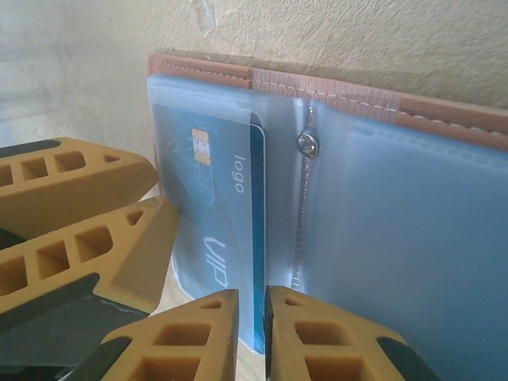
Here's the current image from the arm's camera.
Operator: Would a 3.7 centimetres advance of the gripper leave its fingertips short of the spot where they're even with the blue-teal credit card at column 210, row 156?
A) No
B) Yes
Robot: A
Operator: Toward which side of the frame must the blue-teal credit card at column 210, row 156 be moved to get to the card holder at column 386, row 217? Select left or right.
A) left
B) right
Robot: B
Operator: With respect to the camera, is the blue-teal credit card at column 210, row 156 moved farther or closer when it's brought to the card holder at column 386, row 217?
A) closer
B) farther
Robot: A
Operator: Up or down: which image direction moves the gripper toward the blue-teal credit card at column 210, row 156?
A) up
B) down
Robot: A
